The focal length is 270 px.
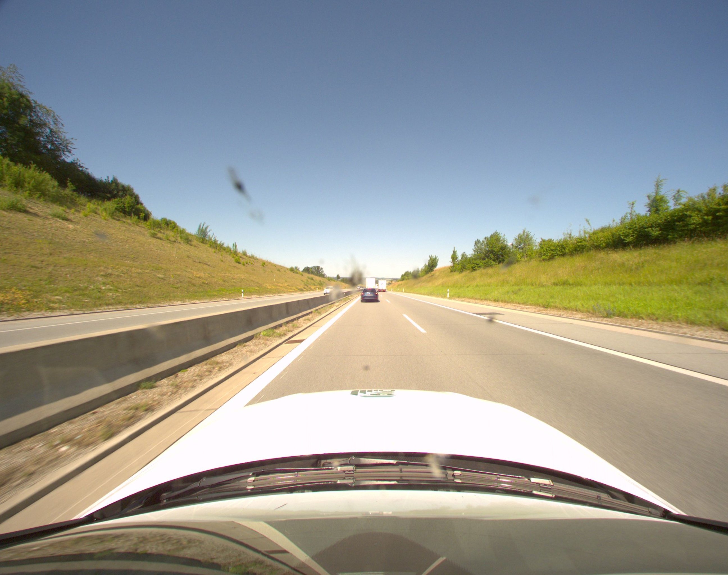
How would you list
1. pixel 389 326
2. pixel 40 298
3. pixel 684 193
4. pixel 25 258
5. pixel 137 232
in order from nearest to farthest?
pixel 389 326, pixel 40 298, pixel 684 193, pixel 25 258, pixel 137 232

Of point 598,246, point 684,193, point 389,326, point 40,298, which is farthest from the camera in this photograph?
point 598,246

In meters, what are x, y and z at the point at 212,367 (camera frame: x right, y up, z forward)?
(-2.95, -1.53, 5.13)

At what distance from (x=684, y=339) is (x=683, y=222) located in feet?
43.1

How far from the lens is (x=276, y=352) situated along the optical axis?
660 centimetres

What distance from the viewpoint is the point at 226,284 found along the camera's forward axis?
40.5 metres

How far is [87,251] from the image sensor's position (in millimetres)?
26208

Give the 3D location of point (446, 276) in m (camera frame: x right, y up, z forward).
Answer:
(17.88, 2.00, 62.55)

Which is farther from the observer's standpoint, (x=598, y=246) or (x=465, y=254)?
(x=465, y=254)

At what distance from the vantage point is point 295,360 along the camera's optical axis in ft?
18.7

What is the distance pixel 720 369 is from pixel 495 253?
4280cm

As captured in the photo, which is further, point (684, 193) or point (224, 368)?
point (684, 193)

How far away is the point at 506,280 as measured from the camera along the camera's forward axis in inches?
1125

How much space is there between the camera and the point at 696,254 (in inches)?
514

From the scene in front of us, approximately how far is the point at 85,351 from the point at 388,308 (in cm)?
1620

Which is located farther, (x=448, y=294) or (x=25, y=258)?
(x=448, y=294)

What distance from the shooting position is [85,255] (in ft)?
82.1

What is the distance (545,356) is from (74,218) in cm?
5106

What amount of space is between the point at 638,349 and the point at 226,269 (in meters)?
53.8

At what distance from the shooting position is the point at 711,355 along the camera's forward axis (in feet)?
19.0

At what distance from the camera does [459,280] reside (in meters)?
44.2

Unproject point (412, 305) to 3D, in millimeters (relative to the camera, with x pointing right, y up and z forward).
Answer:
(3450, -1569, 21619)

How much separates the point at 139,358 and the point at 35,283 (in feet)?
70.9
